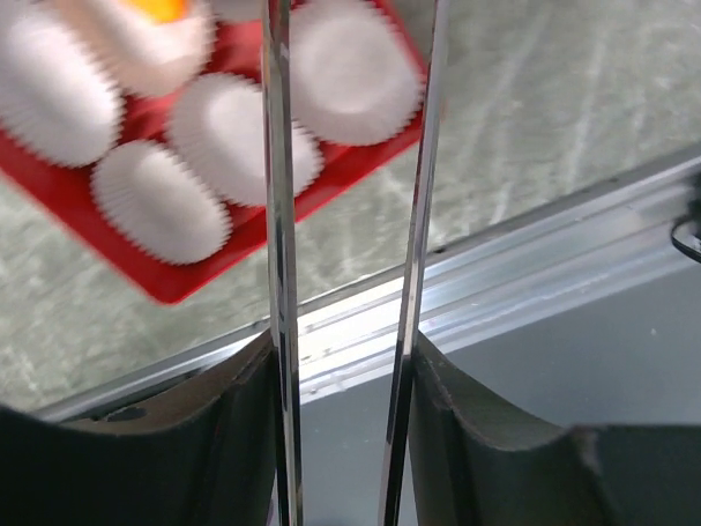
How far left or right should I steer the arm to line up with the red box at (60, 190)? Answer in millimetres. Roughly is fine. Answer in a sentence. The lateral offset of the red box at (60, 190) from the gripper fingertips is 165 mm to the left.
I need to line up with the white paper cup at (148, 193). How far sideways? Answer in millimetres. Roughly is fine. Answer in a sentence. With respect to the gripper tips, the lateral displacement of the white paper cup at (148, 193) is 133 mm to the left.
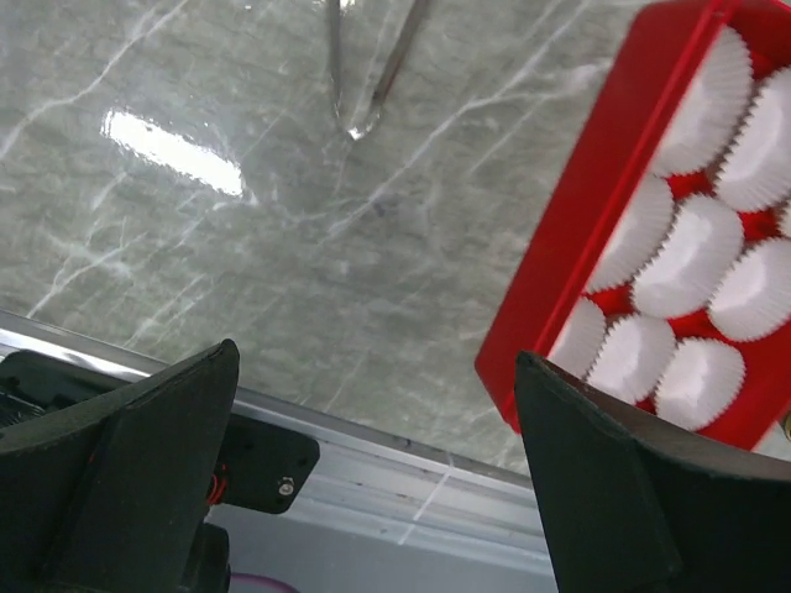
How far left or right should I steer the arm to line up with the red box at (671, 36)? Answer in millimetres. Roughly is fine. Answer in a sentence. The lateral offset of the red box from the gripper fingertips is 136 mm to the right.
